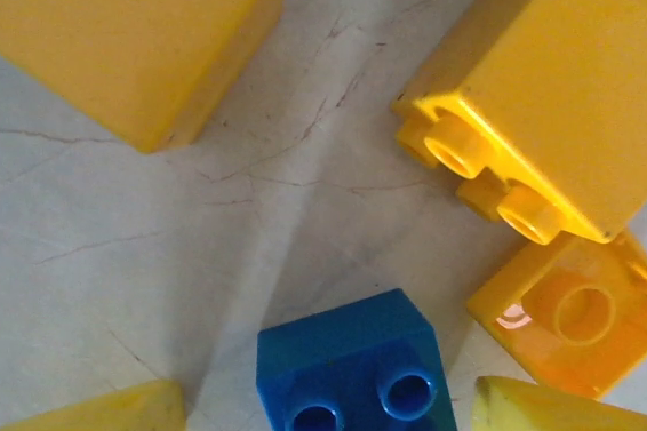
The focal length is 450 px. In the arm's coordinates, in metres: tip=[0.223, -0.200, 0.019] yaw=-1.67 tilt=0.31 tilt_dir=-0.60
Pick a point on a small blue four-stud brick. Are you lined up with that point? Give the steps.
Small blue four-stud brick: at (358, 412)
Spot straight below the gripper: (327, 401)
Error right in the picture ≈ 0.003 m
Error up in the picture ≈ 0.007 m, after correcting for the viewing angle (in raw pixels, the point is below the landing spot)
Picture right, in the arm's axes = (cos(yaw), sin(yaw)) = (cos(-1.67), sin(-1.67)) = (-0.099, -0.995)
Picture up, in the arm's axes = (-sin(yaw), cos(yaw)) = (0.995, -0.099)
Move = error right * picture right + error up * picture up = 0.003 * (-0.099, -0.995) + 0.007 * (0.995, -0.099) = (0.007, -0.004) m
Goal = tip + move = (0.223, -0.200) + (0.007, -0.004) = (0.230, -0.204) m
Distance to move = sqrt(0.007^2 + (-0.004)^2) = 0.008 m
Lined up (within 0.02 m)? 0.008 < 0.02, so yes
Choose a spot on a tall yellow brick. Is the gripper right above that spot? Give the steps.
Tall yellow brick: at (560, 81)
Spot straight below the gripper: (327, 401)
Error right in the picture ≈ 0.026 m
Error up in the picture ≈ 0.060 m
Picture right, in the arm's axes = (cos(yaw), sin(yaw)) = (cos(-1.67), sin(-1.67)) = (-0.099, -0.995)
Picture up, in the arm's axes = (-sin(yaw), cos(yaw)) = (0.995, -0.099)
Move = error right * picture right + error up * picture up = 0.026 * (-0.099, -0.995) + 0.060 * (0.995, -0.099) = (0.057, -0.032) m
Goal = tip + move = (0.223, -0.200) + (0.057, -0.032) = (0.280, -0.232) m
Distance to move = sqrt(0.057^2 + (-0.032)^2) = 0.065 m
Lined up (within 0.02 m)? 0.065 >= 0.02, so no
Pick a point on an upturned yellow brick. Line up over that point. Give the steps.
Upturned yellow brick: at (581, 316)
Spot straight below the gripper: (327, 401)
Error right in the picture ≈ 0.049 m
Error up in the picture ≈ 0.018 m
Picture right, in the arm's axes = (cos(yaw), sin(yaw)) = (cos(-1.67), sin(-1.67)) = (-0.099, -0.995)
Picture up, in the arm's axes = (-sin(yaw), cos(yaw)) = (0.995, -0.099)
Move = error right * picture right + error up * picture up = 0.049 * (-0.099, -0.995) + 0.018 * (0.995, -0.099) = (0.013, -0.051) m
Goal = tip + move = (0.223, -0.200) + (0.013, -0.051) = (0.236, -0.251) m
Distance to move = sqrt(0.013^2 + (-0.051)^2) = 0.053 m
Lined up before the move (within 0.02 m)? 0.053 >= 0.02, so no
